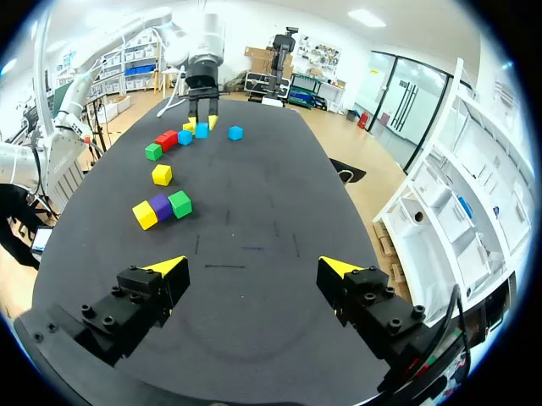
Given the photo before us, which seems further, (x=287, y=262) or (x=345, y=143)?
(x=345, y=143)

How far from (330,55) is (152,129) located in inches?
193.17

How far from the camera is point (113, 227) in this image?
0.234 meters

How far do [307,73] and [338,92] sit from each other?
1026mm

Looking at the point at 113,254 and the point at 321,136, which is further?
the point at 321,136

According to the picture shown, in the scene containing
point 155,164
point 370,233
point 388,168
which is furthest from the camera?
point 388,168

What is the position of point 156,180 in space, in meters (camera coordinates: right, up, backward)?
(-0.205, 0.032, -0.315)

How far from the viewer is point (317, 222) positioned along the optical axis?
33.7 cm

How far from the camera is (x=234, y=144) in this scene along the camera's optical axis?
1.583ft

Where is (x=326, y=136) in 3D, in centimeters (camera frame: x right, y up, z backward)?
(111.6, 99.5, -270.3)

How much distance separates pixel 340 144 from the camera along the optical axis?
2.625m

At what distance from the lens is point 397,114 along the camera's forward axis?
2828mm

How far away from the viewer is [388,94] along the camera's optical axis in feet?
9.723

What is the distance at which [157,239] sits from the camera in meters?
0.246

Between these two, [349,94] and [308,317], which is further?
[349,94]

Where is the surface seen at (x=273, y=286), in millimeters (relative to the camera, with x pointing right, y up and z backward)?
(20, -129, -234)

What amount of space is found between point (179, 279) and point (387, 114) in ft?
15.868

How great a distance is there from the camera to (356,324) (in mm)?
55

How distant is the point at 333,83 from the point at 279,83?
8.442 ft

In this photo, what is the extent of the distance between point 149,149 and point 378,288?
1.503 feet

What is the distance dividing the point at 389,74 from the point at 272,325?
5134 millimetres

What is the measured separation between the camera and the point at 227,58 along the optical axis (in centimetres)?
319.2

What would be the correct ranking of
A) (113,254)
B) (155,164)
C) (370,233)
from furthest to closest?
(370,233) > (155,164) > (113,254)
